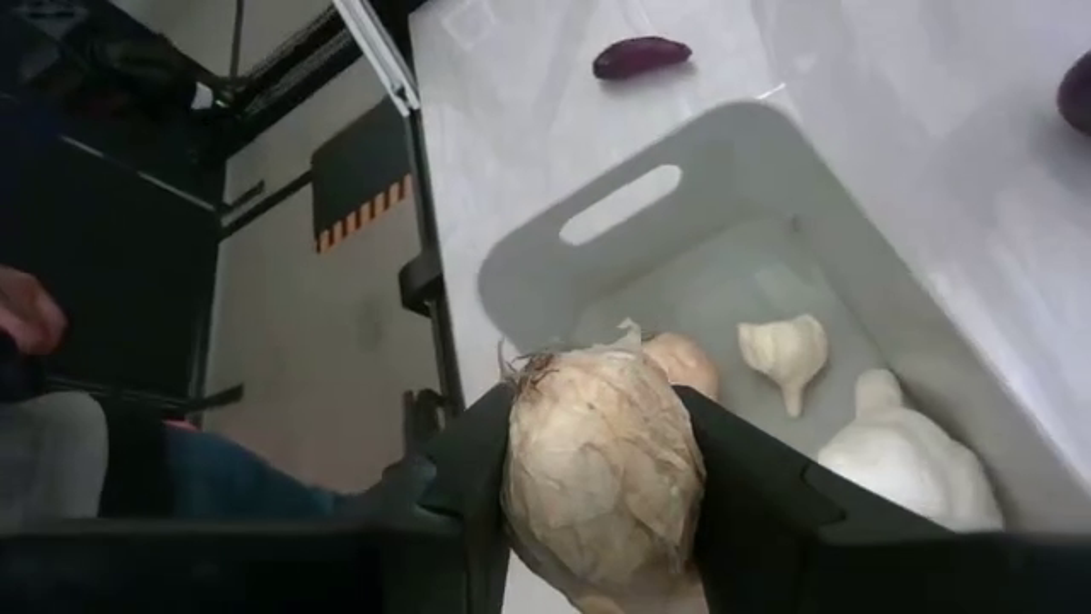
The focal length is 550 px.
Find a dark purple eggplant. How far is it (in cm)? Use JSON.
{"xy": [641, 53], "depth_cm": 33.0}
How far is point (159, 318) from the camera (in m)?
1.942
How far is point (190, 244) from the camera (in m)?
2.149
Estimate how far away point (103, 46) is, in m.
0.466
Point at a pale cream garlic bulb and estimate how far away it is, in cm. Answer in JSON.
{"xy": [604, 469], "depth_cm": 8.2}
